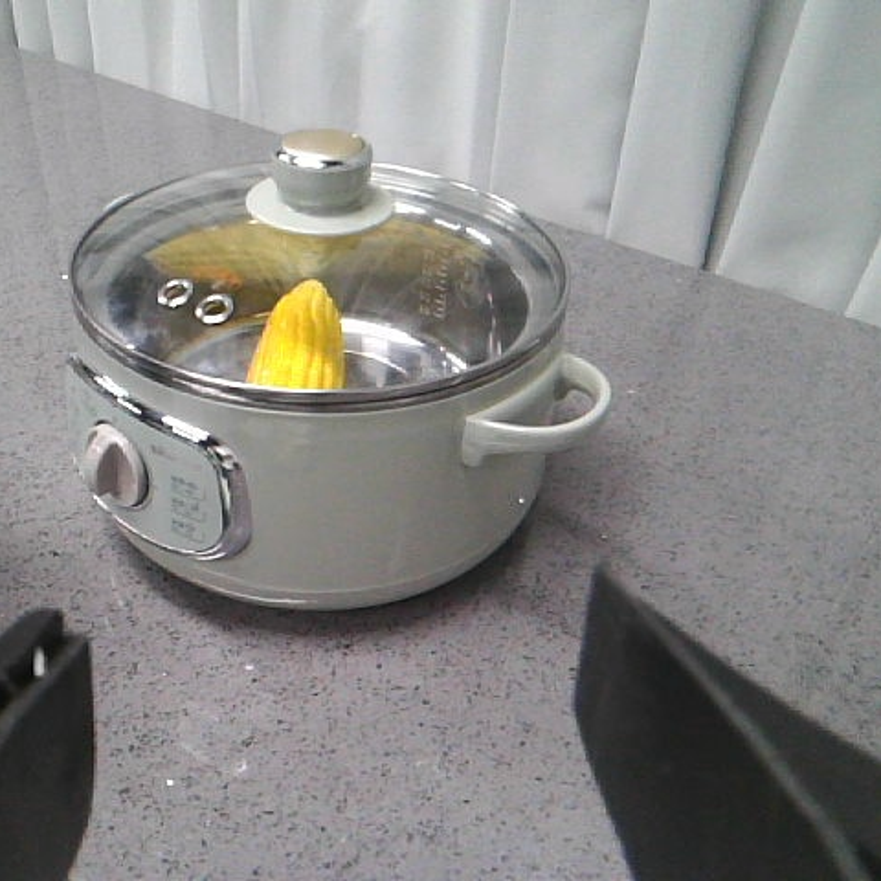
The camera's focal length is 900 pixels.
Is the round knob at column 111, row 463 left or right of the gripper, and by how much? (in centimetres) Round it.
9 cm left

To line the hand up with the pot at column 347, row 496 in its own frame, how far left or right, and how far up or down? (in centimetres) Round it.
1 cm right, then 9 cm down

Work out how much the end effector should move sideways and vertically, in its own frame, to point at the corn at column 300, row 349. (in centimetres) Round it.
1 cm left, then 6 cm down

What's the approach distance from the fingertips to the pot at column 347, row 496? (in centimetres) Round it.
24 cm

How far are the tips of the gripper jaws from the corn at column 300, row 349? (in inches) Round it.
14 in

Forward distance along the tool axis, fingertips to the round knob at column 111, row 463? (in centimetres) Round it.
26 cm

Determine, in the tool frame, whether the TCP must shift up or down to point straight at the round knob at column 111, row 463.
down

